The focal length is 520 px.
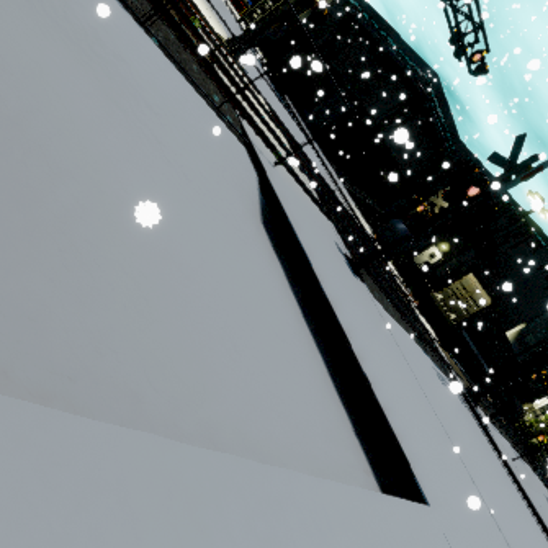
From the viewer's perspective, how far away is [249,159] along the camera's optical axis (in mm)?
10027

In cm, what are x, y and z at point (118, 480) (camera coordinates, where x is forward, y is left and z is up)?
(202, 59, -78)

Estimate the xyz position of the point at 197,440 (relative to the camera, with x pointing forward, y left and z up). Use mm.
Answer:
(3544, 515, -1102)

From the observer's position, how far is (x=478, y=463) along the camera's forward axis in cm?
1607

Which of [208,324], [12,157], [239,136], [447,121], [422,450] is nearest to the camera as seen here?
[12,157]

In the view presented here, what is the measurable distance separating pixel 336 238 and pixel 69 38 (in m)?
9.43

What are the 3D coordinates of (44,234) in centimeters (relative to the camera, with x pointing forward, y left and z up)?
(328, 145, 26)

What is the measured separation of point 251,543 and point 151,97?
18.5 feet

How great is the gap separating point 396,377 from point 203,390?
6309 millimetres

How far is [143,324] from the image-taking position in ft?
12.3

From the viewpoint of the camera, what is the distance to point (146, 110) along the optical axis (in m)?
6.42

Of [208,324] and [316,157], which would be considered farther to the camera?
[316,157]

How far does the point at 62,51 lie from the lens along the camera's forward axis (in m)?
5.36

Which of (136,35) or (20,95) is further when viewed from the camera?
(136,35)

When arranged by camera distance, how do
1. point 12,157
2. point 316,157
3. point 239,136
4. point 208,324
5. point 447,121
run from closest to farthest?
point 12,157 → point 208,324 → point 239,136 → point 316,157 → point 447,121

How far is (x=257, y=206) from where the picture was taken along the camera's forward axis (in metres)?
9.35

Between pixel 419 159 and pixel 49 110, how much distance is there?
4761 centimetres

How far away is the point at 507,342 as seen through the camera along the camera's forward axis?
4044 cm

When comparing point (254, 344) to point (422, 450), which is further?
point (422, 450)

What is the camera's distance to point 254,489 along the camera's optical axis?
2887 millimetres

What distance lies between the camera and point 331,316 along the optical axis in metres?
7.89

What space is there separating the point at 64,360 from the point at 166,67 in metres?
6.18

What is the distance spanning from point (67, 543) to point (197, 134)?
6.63 meters
